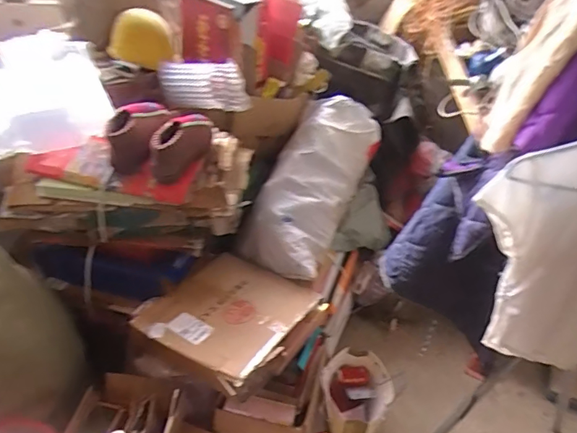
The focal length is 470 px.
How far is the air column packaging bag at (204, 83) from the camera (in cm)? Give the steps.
Opposite edges: (161, 88), (245, 86)
Real size ≈ 28.1 cm
Size in pixels = √((245 - 161)² + (88 - 86)²) = 84 px
Distance = focal length · real size / size in pixels = 470 · 28.1 / 84 = 157.2 cm
